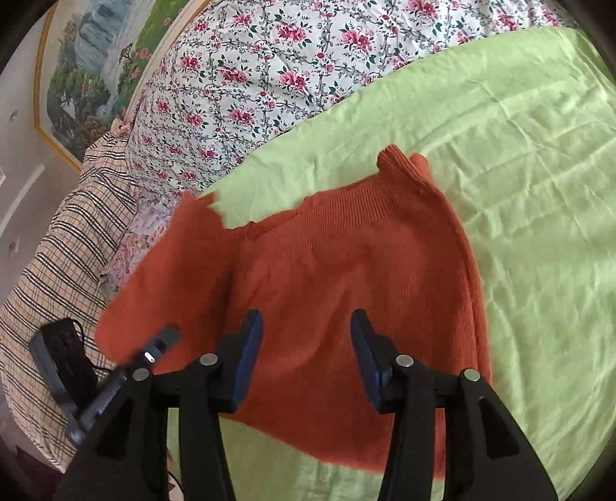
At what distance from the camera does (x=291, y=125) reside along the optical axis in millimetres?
451

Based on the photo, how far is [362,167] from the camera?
0.980 feet

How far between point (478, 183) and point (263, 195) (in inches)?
14.16

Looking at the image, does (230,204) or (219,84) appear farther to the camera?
(230,204)

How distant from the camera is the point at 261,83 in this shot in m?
0.377

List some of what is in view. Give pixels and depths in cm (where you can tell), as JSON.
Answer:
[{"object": "rust-orange knit garment", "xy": [346, 277], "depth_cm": 20.4}, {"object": "green sheet", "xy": [539, 192]}, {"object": "framed painting", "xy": [88, 65]}, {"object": "floral quilt", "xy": [269, 77], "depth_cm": 36.0}, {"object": "plaid blanket", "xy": [57, 250]}]

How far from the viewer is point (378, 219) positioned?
8.52 inches

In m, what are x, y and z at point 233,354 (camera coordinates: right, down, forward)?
(-0.027, 0.038, 0.082)

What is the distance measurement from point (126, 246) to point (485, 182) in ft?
3.106

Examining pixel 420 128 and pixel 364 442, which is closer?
pixel 364 442

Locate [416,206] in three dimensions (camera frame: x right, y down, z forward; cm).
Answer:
(9.5, -4.2, 18.6)

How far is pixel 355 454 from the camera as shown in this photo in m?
0.114

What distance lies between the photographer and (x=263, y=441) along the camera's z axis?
173 mm

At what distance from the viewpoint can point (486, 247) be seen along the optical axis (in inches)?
5.44

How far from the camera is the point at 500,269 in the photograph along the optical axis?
12.3cm

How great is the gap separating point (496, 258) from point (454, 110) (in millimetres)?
205

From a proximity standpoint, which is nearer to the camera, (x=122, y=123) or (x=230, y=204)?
(x=230, y=204)

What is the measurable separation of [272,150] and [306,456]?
0.509 meters
